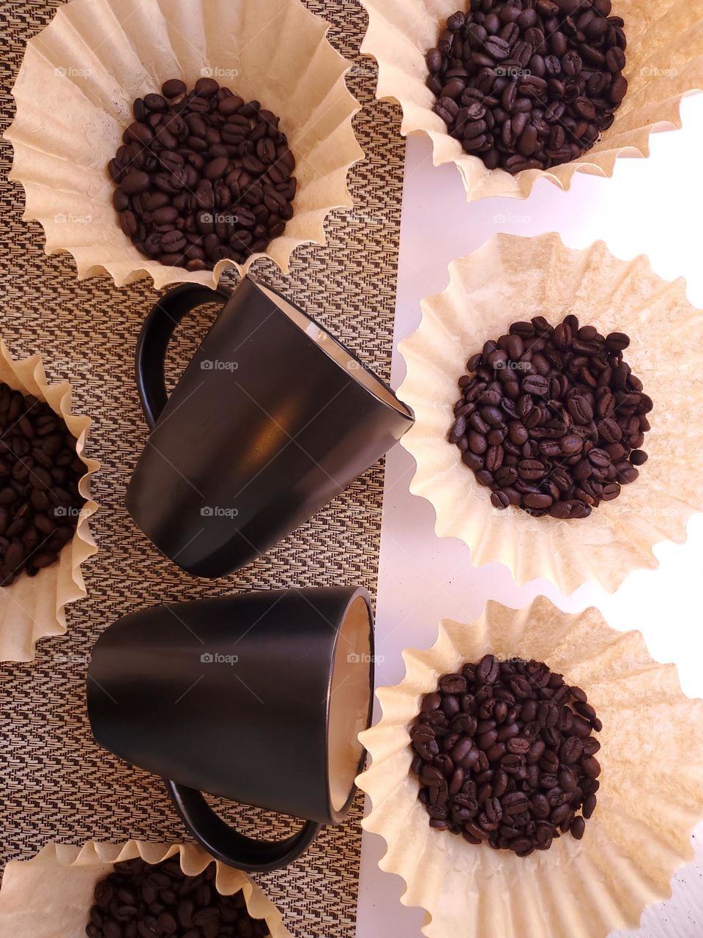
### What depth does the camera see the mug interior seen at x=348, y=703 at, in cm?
I'd say 50.3 cm.

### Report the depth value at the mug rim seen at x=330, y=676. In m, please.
Looks like 0.441 m.

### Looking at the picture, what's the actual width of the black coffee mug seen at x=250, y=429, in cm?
roughly 9.1 cm

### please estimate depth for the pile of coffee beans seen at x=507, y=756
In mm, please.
514 mm, roughly.

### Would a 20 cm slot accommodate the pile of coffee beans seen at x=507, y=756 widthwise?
yes

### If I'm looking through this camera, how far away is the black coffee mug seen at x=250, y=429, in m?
Around 0.454 m.

